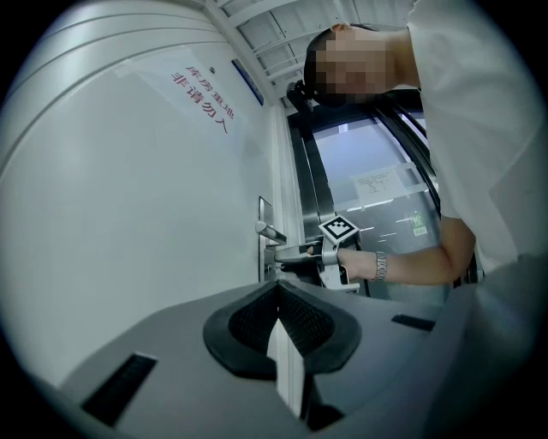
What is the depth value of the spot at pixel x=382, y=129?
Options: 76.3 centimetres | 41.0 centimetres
76.3 centimetres
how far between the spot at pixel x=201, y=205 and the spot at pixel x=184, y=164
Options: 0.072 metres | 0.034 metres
0.072 metres
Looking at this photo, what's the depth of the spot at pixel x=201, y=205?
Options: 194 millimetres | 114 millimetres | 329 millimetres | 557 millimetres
194 millimetres
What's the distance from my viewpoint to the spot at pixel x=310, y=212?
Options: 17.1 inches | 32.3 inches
32.3 inches
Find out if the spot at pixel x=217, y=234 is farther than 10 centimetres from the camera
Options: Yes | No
Yes
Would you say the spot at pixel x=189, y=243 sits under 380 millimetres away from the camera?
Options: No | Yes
Yes
